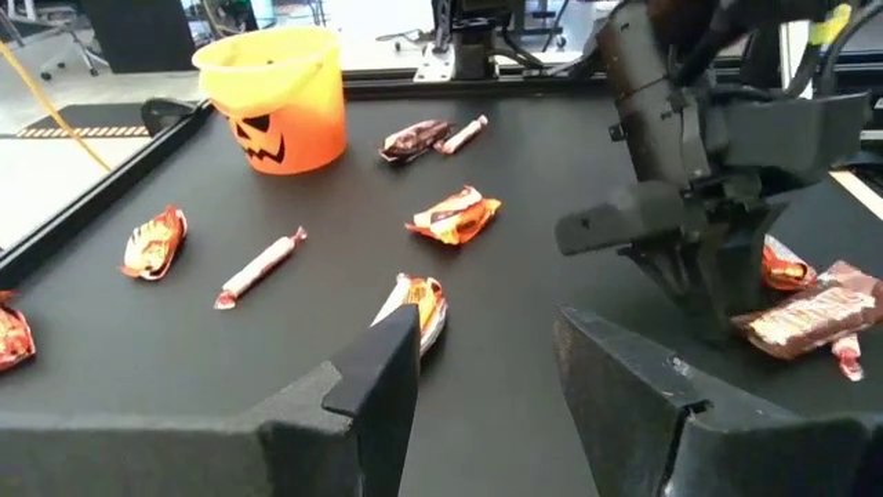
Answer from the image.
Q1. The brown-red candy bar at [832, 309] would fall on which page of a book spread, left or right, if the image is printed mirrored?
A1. Left

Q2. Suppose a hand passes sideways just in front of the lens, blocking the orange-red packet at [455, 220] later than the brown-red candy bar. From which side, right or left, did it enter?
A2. Right

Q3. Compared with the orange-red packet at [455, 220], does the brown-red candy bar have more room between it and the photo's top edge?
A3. Yes

